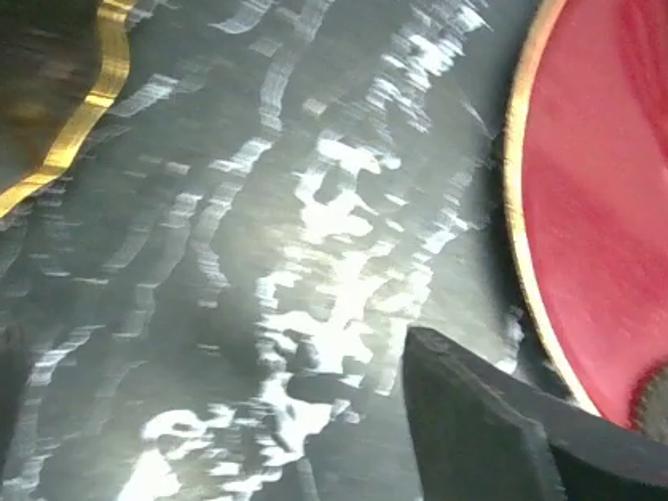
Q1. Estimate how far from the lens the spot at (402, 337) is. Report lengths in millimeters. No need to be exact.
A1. About 291 mm from the camera.

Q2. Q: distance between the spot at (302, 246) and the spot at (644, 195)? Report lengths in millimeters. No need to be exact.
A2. They're about 143 mm apart.

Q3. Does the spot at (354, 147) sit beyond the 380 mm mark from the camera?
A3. nope

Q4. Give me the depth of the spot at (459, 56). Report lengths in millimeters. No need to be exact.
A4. About 305 mm.

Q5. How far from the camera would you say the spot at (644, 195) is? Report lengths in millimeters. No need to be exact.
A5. The camera is 303 mm from the spot at (644, 195).

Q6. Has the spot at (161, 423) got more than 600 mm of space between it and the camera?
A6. nope

